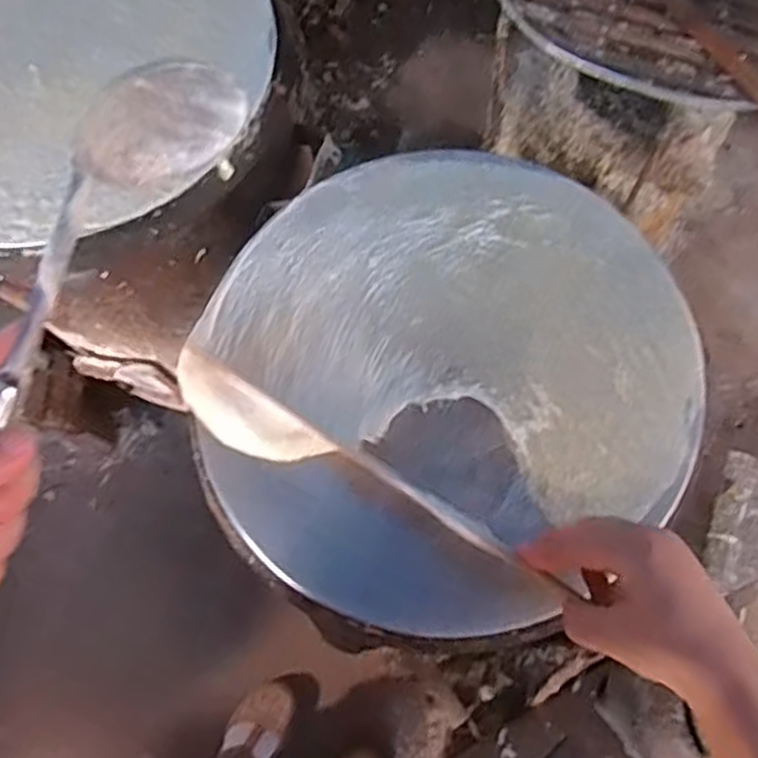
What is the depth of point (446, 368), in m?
0.55
